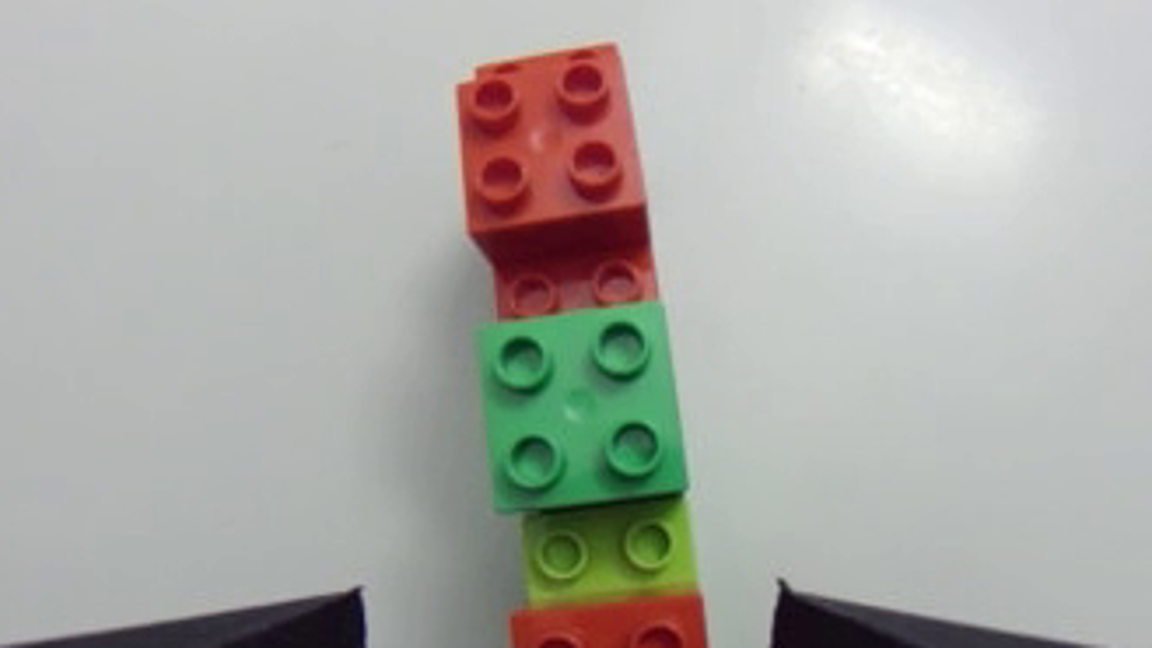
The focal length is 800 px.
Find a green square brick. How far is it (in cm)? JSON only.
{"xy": [579, 380], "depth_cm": 12.7}
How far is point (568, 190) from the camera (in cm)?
13.3
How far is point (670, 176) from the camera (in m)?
0.21
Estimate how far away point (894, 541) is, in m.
0.19
